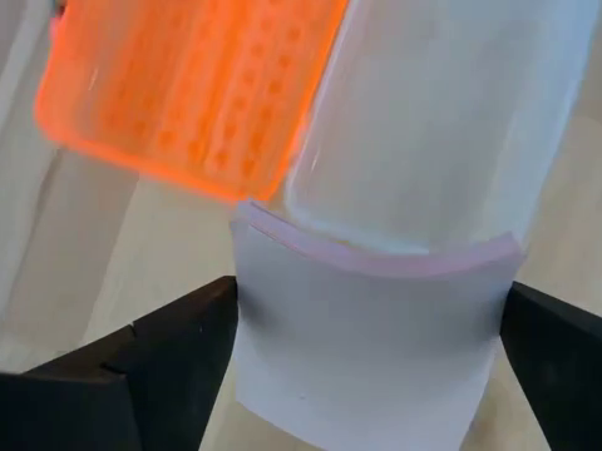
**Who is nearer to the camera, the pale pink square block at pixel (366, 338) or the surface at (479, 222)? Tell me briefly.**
The pale pink square block at pixel (366, 338), it seems.

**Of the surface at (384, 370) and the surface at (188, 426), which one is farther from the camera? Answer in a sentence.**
I think the surface at (384, 370).

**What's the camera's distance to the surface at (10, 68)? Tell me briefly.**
25.3 cm.

